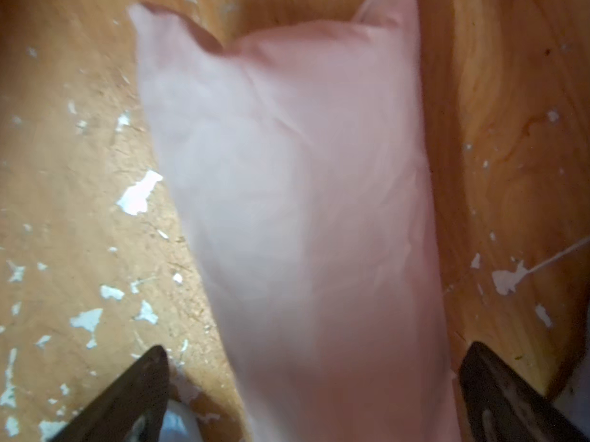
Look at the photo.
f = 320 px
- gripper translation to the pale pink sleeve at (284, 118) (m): 0.008 left, 0.068 up and 0.002 forward
